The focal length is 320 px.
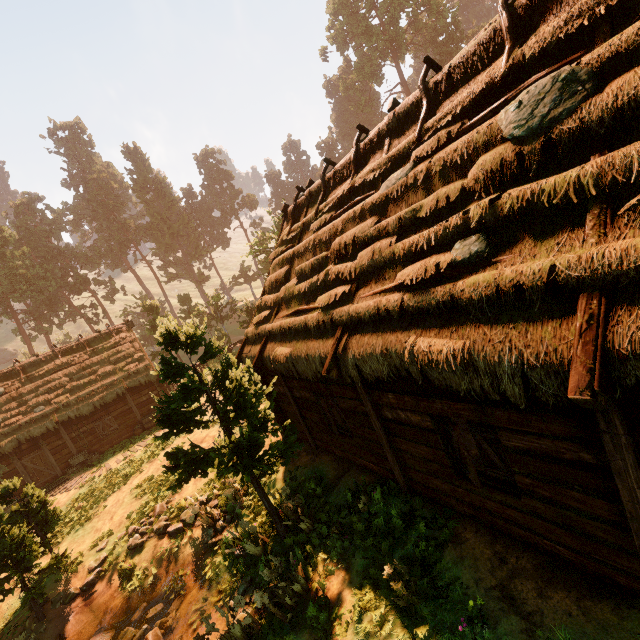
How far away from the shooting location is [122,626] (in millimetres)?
8969

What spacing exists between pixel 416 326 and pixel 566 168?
2539 mm

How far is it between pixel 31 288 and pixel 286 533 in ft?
155

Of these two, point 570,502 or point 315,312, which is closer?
point 570,502

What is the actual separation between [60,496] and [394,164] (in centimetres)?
2203

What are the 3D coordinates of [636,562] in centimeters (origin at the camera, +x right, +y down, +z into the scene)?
(363, 278, 367)

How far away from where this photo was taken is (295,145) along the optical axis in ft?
238

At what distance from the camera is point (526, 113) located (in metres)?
4.04

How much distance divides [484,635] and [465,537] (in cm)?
150

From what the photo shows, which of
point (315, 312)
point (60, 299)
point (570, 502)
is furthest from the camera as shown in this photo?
point (60, 299)

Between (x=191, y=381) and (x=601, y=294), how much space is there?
23.0ft

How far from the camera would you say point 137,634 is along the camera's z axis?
323 inches

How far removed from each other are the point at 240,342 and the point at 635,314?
29.0 meters

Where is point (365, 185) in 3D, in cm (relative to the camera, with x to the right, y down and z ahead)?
(111, -328, 781)

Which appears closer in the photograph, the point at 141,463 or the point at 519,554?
the point at 519,554

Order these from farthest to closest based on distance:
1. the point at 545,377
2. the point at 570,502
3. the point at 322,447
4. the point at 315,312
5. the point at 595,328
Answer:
the point at 322,447, the point at 315,312, the point at 570,502, the point at 545,377, the point at 595,328

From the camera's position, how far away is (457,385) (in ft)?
13.6

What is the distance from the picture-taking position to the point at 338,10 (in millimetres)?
50625

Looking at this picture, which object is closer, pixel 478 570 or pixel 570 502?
pixel 570 502

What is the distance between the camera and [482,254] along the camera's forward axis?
13.3ft

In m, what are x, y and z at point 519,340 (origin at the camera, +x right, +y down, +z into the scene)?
(2.10, 0.22, 3.37)

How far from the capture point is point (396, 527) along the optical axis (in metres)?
6.44

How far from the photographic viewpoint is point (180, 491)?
41.9 ft
